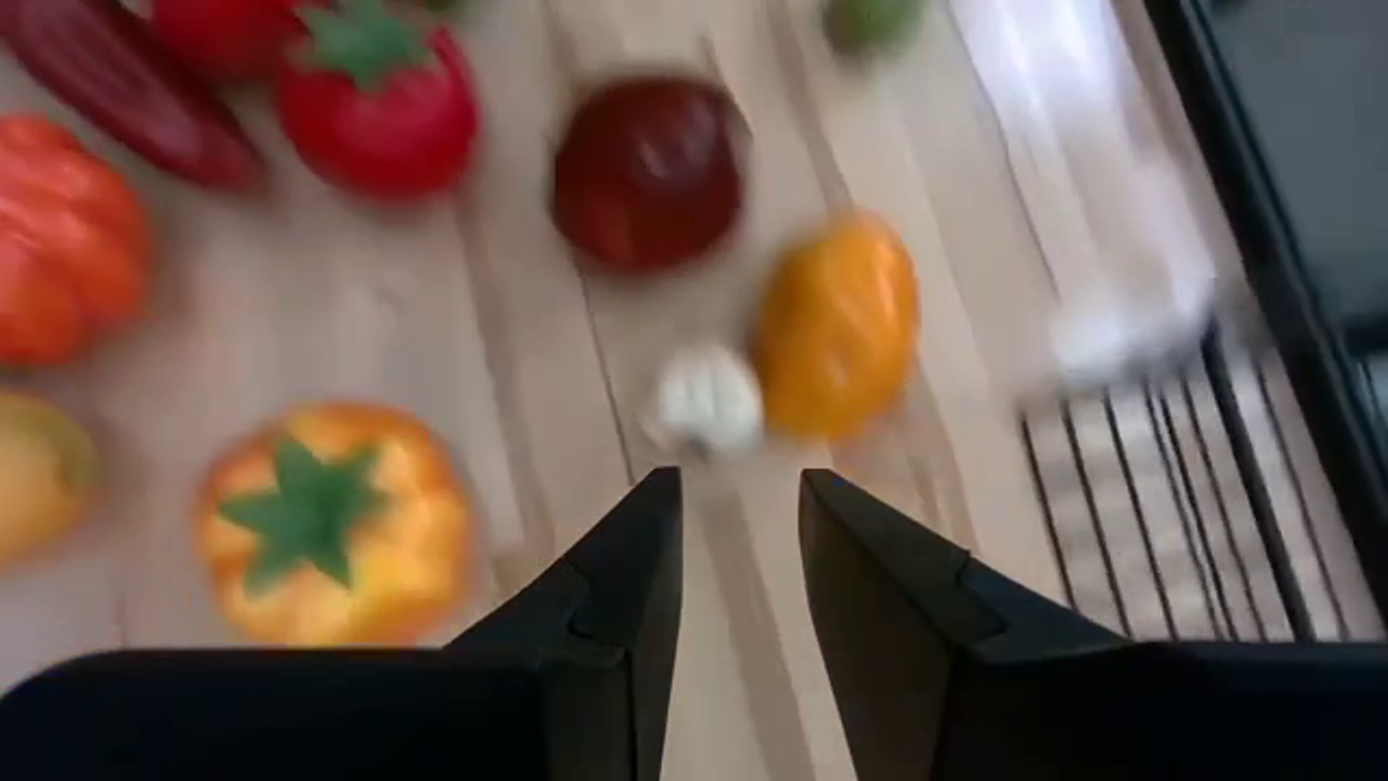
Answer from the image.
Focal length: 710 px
If you subtract the horizontal image position of the long dark-red chilli from that of the green leafy cap located at 319,500, measured from the left edge, is the result positive? Yes.
If you average the pixel positions of the long dark-red chilli and the green leafy cap located at 319,500, is the result to the right or left of the green leafy cap located at 319,500? Left.
